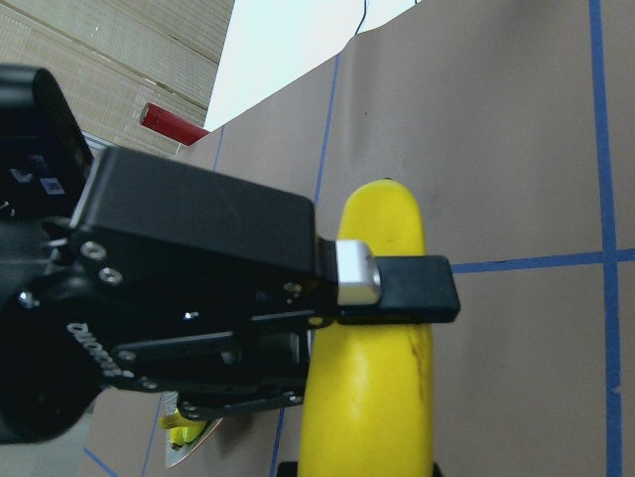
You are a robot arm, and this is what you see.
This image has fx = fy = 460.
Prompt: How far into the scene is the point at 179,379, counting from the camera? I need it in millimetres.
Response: Roughly 165mm.

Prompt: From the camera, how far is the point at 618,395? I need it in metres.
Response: Looks like 0.338m.

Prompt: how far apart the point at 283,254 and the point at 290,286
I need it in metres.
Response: Estimated: 0.011m.

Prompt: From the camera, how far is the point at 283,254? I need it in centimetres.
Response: It's about 11.9cm away.

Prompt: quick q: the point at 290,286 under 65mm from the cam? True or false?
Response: false

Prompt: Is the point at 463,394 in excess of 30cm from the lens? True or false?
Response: true

